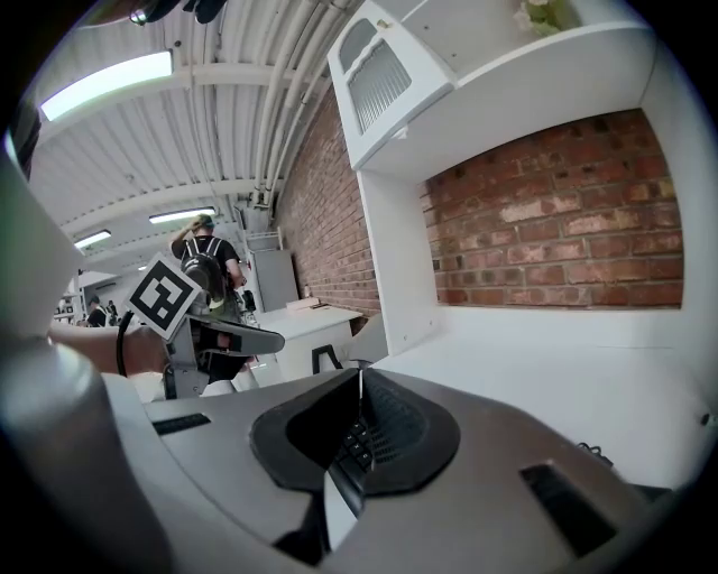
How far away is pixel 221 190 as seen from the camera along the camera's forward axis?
2.296 metres

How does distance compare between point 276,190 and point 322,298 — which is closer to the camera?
point 322,298

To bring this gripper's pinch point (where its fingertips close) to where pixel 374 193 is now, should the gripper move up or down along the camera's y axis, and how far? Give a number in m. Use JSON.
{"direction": "up", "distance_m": 0.294}

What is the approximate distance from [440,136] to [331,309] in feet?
4.115

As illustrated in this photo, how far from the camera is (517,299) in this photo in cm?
38.8

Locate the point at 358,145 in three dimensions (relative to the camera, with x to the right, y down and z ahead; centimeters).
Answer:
(-0.6, -34.5, 35.2)

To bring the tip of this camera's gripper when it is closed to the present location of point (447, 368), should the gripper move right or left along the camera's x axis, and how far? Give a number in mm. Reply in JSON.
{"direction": "right", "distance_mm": 194}

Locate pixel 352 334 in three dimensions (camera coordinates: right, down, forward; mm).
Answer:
(-52, 331, 1070)

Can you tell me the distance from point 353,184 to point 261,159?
1807 mm

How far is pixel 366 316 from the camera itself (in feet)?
3.542

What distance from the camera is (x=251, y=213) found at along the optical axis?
10.138ft

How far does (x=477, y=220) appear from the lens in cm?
45.0

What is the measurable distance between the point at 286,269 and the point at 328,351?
69.75 inches

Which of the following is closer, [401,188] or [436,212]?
[401,188]

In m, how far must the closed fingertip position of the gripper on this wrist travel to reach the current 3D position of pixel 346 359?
0.907

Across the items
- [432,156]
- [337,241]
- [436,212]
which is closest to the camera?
[432,156]

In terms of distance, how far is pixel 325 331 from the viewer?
0.938 meters

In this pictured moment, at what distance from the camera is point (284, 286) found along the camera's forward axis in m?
2.289

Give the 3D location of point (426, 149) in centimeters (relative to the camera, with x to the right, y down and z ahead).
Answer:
(16.0, -32.6, 33.2)

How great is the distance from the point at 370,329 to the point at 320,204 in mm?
1123

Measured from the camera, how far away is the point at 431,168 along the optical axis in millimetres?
424

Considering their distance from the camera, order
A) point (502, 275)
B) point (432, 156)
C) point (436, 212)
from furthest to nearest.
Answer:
point (436, 212)
point (502, 275)
point (432, 156)

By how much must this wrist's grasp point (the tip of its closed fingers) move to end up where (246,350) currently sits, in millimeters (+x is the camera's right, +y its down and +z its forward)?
(-124, 23, 58)

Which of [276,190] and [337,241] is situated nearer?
[337,241]

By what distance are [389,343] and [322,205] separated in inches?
50.06

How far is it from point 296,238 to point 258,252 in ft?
1.996

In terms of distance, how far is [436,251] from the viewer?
0.595 metres
